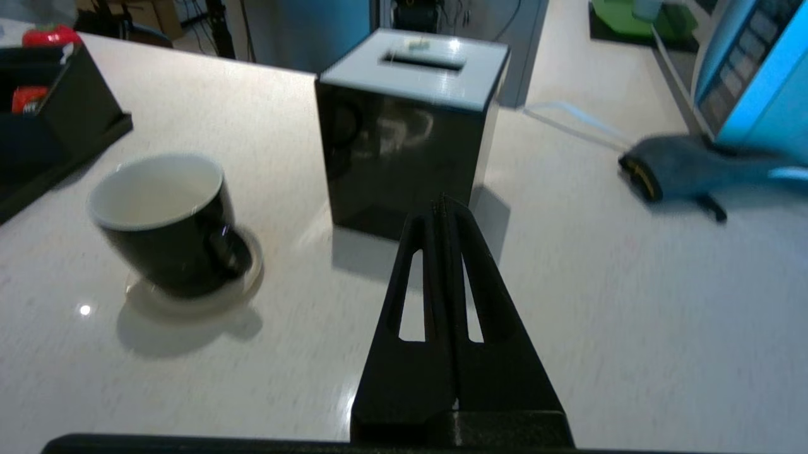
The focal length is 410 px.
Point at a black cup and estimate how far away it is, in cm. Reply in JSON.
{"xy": [158, 205], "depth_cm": 29.3}
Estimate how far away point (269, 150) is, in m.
0.495
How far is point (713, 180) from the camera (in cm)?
42.0
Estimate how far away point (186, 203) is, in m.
0.291
